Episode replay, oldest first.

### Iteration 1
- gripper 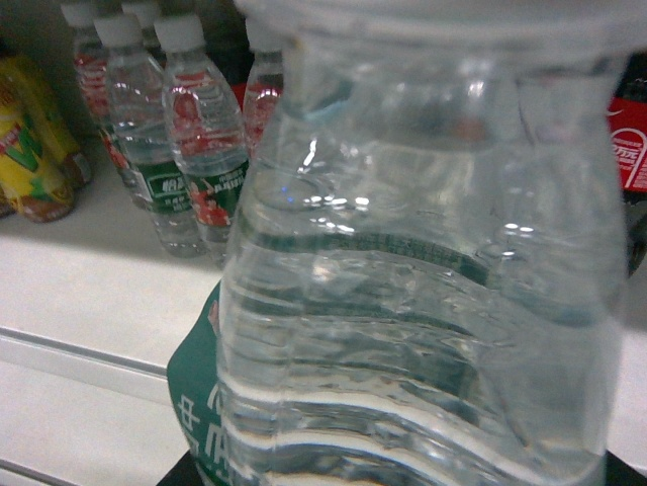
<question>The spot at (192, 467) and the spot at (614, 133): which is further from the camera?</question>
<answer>the spot at (614, 133)</answer>
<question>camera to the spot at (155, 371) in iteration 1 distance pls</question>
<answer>33 centimeters</answer>

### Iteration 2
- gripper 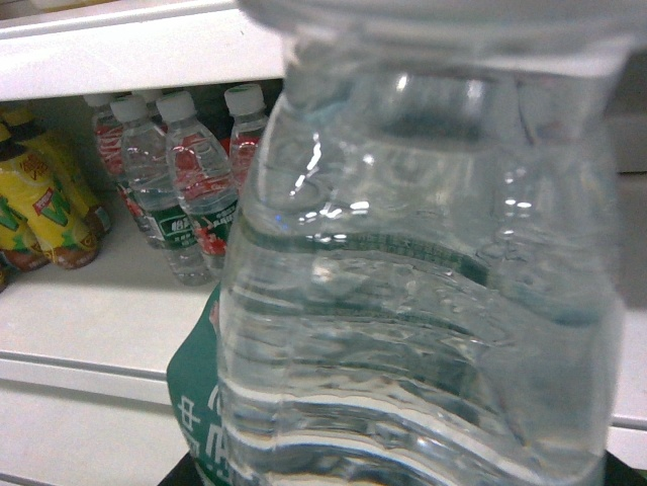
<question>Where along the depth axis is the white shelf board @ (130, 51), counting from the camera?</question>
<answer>19 centimeters</answer>
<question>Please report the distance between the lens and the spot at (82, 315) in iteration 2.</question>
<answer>49 centimeters</answer>
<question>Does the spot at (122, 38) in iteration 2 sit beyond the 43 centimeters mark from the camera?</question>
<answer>no</answer>
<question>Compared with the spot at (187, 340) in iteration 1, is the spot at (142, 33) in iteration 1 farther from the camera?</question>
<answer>yes</answer>
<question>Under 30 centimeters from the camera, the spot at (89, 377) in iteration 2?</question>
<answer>no</answer>
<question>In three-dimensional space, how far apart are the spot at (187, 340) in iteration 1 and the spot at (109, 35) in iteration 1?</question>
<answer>31 centimeters</answer>
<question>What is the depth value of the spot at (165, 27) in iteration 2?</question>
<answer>18 centimeters</answer>
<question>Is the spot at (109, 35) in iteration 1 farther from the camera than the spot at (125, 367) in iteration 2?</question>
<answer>no</answer>
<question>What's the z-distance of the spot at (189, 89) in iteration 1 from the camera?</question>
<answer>30 centimeters</answer>
